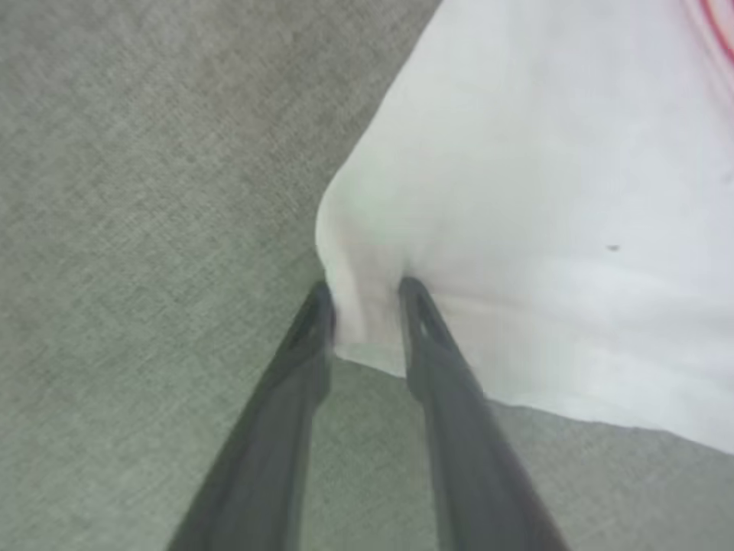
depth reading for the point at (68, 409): 9.8 centimeters
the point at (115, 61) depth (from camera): 7.2 centimeters
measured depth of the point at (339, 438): 10.0 centimeters
